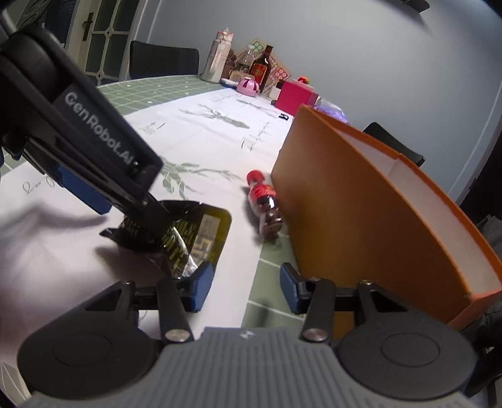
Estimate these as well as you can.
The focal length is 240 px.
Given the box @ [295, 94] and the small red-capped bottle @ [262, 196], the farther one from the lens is the box.
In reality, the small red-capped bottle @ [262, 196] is 2.7 centimeters wide.
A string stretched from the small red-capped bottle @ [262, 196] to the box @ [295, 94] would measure 70.9 centimeters.
